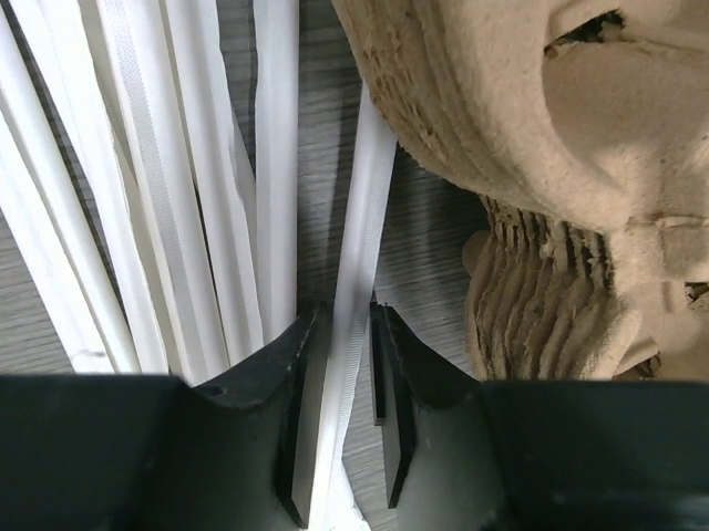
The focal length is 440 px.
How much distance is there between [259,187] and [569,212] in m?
0.088

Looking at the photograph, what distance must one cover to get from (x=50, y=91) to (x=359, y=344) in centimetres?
11.5

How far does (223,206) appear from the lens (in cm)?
12.6

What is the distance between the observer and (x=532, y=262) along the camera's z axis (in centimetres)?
9.7

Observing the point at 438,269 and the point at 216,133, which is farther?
the point at 438,269

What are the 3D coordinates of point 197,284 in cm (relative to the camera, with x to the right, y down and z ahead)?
(-4.8, 0.6, 13.1)

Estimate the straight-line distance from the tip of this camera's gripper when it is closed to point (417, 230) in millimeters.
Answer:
39

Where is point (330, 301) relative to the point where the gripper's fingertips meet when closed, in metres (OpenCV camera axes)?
(-0.006, -0.005, 0.001)

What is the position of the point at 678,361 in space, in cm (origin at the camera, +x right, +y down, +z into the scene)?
(10.7, 3.2, 14.3)

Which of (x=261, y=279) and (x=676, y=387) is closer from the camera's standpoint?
(x=676, y=387)

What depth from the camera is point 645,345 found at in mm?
141

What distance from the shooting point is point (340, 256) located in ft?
0.476

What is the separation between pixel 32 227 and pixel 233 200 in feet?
0.178

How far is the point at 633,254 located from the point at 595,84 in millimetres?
35

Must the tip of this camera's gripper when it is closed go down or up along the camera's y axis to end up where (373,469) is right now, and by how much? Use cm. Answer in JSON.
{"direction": "down", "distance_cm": 6.6}

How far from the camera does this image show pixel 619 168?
0.242 ft

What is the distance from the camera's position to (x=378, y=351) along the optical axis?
11.1 centimetres

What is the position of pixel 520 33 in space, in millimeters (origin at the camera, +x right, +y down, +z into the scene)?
(22, -31, 57)

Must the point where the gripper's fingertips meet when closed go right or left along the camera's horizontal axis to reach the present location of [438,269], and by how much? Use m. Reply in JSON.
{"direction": "right", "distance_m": 0.033}

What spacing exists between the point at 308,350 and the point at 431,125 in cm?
5.9

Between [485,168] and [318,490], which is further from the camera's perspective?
[318,490]

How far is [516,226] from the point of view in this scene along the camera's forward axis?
10.2 centimetres

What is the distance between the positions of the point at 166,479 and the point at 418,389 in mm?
51

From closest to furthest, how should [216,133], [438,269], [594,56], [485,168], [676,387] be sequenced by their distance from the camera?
[676,387], [485,168], [594,56], [216,133], [438,269]

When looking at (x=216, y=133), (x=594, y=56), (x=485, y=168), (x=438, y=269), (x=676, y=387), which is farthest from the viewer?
(x=438, y=269)

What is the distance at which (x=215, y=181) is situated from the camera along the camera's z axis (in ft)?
0.404

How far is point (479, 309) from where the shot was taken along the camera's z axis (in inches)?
4.47
